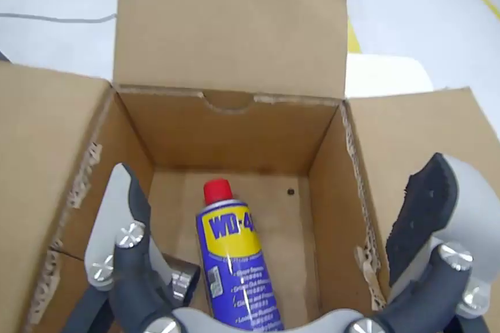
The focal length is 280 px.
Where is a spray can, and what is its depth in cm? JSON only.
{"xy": [238, 280], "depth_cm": 26.2}
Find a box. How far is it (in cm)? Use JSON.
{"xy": [231, 76], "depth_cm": 26.7}
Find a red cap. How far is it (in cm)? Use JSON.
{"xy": [218, 189], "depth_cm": 32.2}
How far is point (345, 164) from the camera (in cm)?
26.7
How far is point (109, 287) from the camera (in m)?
0.076
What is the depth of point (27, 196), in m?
0.191
